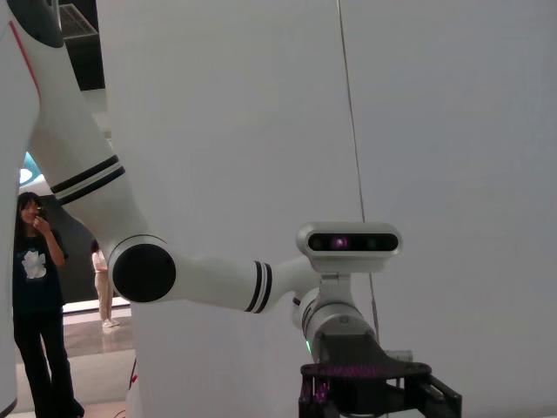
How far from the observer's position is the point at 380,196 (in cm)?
85.5

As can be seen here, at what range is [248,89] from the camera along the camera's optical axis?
0.86 m

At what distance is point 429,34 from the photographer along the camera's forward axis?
2.854 ft

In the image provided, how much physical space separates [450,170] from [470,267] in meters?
0.16

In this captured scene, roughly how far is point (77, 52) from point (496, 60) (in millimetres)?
4208

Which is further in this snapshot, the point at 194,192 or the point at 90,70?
the point at 90,70

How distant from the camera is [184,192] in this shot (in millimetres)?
846

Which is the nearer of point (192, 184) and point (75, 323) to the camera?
point (192, 184)

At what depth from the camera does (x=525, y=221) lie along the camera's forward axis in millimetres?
841

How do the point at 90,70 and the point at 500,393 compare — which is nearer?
the point at 500,393

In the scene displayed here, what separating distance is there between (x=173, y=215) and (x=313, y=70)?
0.33 meters

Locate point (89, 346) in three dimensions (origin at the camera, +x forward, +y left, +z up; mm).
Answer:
(4542, 1669, -1155)

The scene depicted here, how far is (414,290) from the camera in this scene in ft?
2.79

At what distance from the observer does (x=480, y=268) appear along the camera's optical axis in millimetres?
843

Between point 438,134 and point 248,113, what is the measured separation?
1.016 feet

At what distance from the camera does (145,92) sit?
85.3 centimetres

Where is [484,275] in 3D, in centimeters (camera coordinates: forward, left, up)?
(84.3, -31.7, -10.3)

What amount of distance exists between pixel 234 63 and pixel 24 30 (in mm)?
474

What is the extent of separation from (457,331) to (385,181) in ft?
0.87

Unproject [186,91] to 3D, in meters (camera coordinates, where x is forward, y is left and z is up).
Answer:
(0.856, 0.158, 0.194)

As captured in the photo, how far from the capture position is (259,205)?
851 mm
